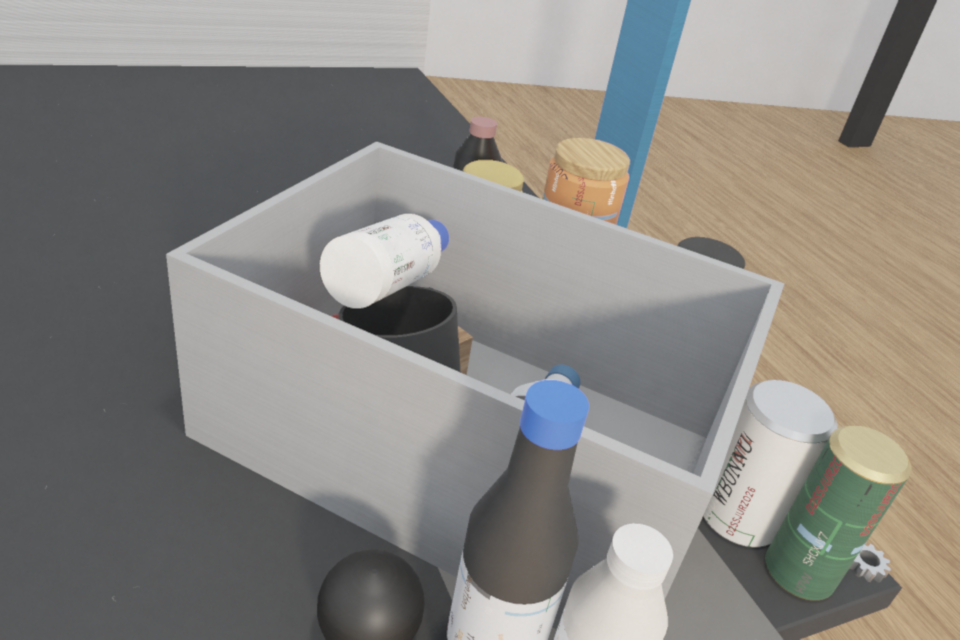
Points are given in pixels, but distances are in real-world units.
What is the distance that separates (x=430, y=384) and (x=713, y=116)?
3410mm

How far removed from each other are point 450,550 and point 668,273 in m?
0.285

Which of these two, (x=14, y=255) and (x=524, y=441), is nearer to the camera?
(x=524, y=441)

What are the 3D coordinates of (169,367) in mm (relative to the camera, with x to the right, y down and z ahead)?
(-274, 42, 687)

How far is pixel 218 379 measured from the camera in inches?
22.37

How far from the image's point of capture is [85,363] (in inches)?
26.63

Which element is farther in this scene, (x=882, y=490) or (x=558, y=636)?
(x=882, y=490)

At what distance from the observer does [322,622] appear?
46.7 centimetres

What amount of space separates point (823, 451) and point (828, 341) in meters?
1.761

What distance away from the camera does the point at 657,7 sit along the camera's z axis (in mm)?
1877

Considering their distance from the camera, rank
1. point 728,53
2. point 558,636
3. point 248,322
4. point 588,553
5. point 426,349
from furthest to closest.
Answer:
point 728,53
point 426,349
point 248,322
point 588,553
point 558,636

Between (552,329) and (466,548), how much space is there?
0.336m

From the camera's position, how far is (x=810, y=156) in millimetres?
3305

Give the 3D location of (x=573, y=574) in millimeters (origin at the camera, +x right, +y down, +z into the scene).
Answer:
(59, 162, 495)

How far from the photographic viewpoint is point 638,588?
0.380 m

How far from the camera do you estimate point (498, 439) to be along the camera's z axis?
46.8 centimetres

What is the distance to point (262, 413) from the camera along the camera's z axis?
56.4 centimetres

